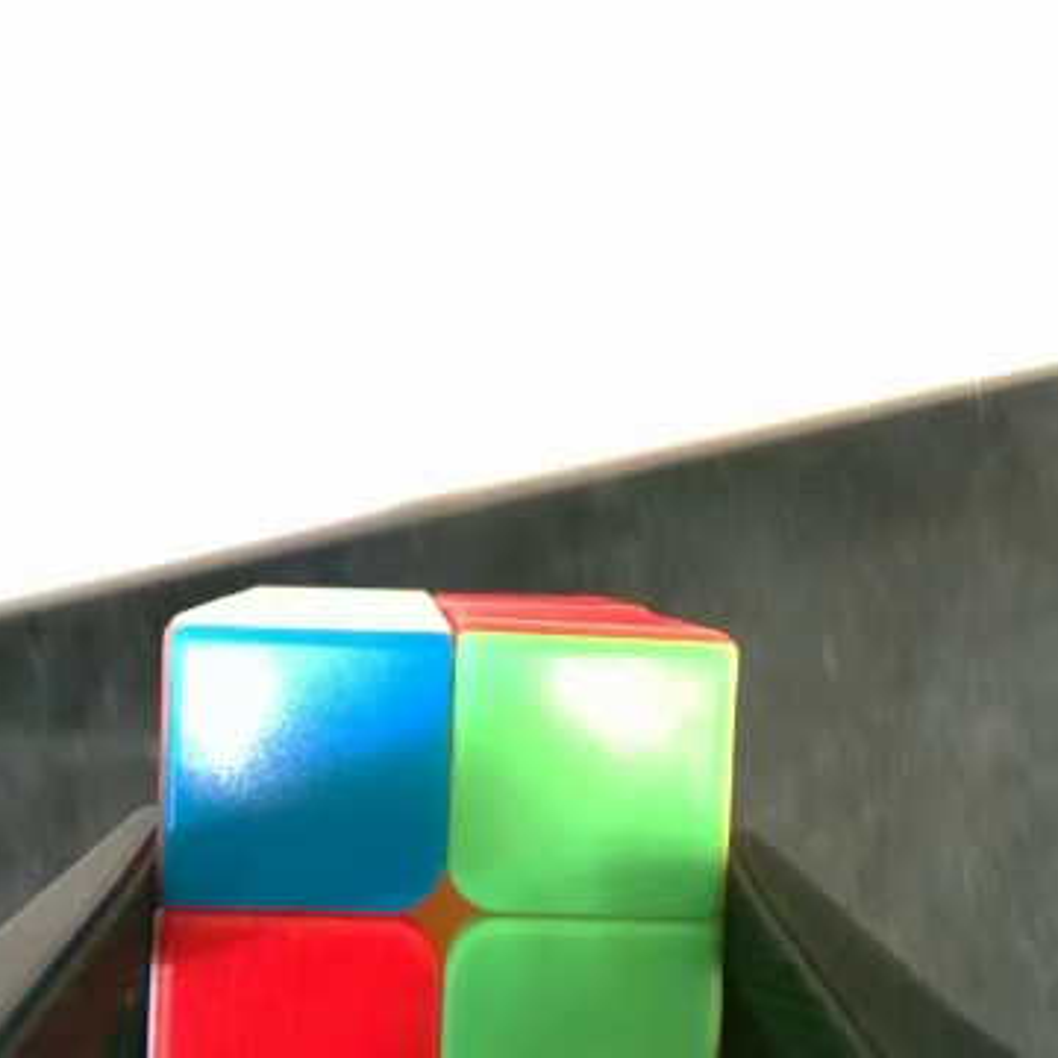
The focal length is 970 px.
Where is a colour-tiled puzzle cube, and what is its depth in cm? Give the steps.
Position in the image: (451, 753)
Endpoints: (164, 819), (728, 839)
Size in pixels = sqrt((728 - 164)^2 + (839 - 819)^2) = 564 px
Real size: about 5.1 cm
Distance from the camera = focal length * real size / size in pixels = 970 * 5.1 / 564 = 8.8 cm
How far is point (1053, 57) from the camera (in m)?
0.25
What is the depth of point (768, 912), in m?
0.08
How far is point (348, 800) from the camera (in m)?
0.09
